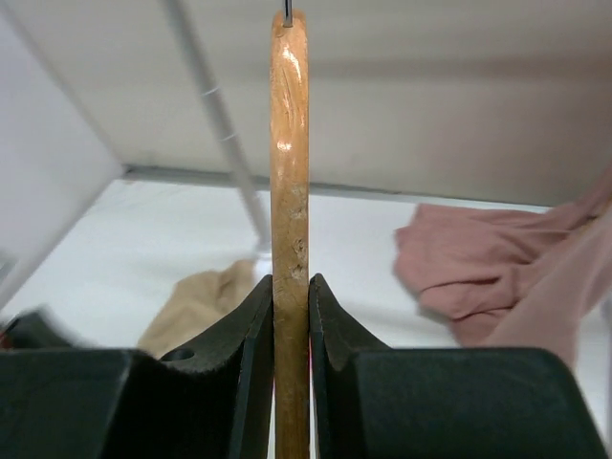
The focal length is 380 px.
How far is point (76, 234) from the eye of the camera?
822 millimetres

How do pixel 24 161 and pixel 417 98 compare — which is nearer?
pixel 417 98

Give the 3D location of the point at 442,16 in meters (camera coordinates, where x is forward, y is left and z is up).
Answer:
(0.482, -0.174, 0.278)

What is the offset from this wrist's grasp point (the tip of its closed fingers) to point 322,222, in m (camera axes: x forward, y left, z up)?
(0.543, -0.033, 0.037)

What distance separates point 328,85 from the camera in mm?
610

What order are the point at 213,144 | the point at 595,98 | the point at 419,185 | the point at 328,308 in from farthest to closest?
the point at 213,144 > the point at 419,185 > the point at 595,98 > the point at 328,308

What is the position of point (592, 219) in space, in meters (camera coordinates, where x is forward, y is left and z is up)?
(0.493, -0.376, 0.017)

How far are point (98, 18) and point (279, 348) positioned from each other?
772 millimetres

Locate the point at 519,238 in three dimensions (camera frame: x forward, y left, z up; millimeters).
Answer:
(544, -308, -9)

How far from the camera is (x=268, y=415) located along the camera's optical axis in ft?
0.336

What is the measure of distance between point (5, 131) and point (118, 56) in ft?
0.849

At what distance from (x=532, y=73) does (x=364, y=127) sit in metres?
0.252

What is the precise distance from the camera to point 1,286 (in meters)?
0.732

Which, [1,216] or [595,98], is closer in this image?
[595,98]

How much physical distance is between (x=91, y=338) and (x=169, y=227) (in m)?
0.252

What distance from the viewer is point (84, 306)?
2.239 ft

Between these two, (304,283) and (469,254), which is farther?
(469,254)

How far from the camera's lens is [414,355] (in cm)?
3.3

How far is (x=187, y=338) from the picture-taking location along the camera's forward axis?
0.564 metres

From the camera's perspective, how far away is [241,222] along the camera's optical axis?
0.738 m

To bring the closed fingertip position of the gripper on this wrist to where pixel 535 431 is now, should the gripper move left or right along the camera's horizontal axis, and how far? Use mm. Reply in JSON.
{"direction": "right", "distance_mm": 23}

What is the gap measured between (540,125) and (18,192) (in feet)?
3.092

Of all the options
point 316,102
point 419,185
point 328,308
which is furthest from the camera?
point 419,185

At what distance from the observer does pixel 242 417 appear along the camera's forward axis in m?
0.066

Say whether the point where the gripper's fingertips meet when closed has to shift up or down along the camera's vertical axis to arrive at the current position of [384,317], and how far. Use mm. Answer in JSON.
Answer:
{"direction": "down", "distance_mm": 105}

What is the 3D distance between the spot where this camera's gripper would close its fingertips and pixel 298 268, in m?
0.036

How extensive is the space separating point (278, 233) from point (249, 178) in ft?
1.395
